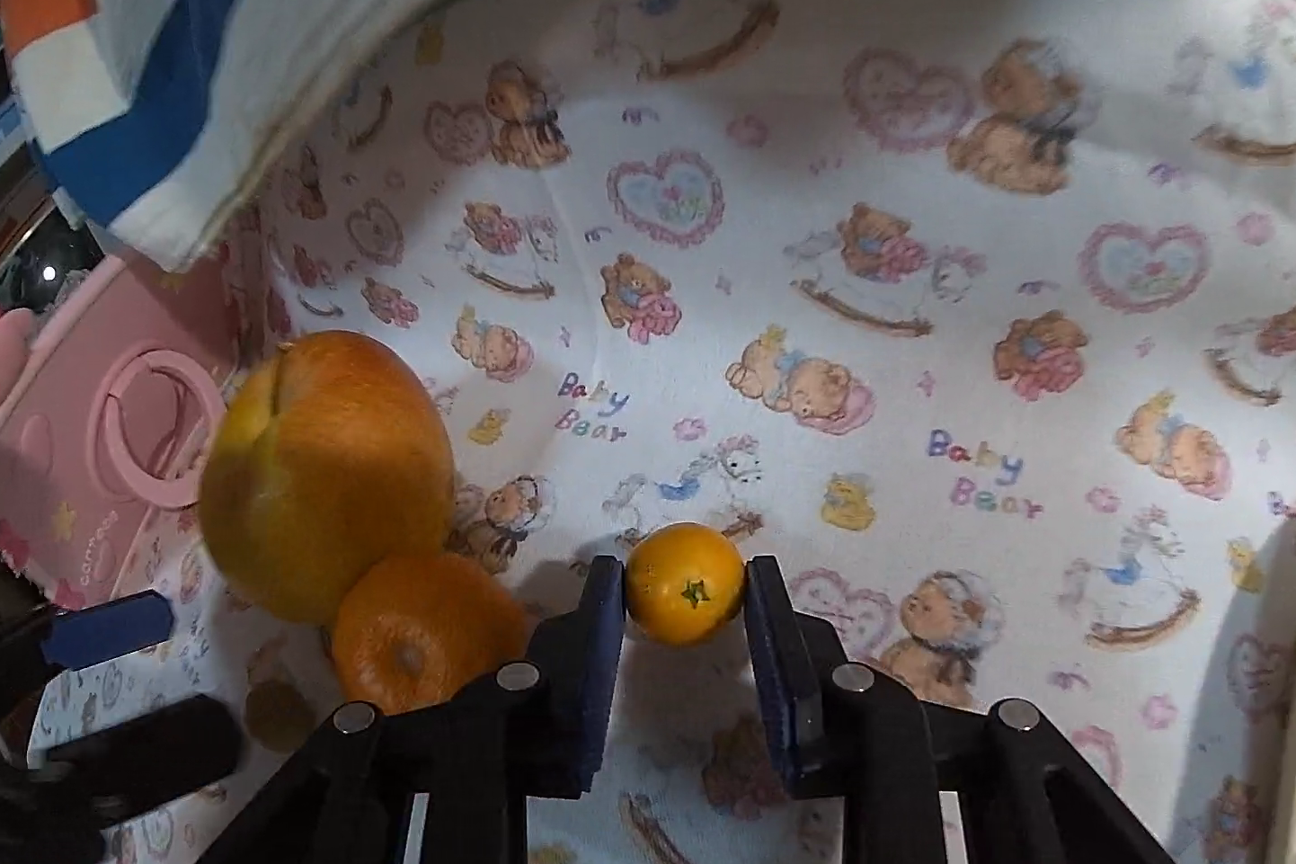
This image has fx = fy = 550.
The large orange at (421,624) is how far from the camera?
10.3 cm from the camera.

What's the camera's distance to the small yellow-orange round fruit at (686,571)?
I'd say 10.9 cm.

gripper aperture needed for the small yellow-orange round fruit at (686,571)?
Looks like 2.6 cm.

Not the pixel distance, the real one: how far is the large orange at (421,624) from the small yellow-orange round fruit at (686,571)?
Just about 5.8 cm.

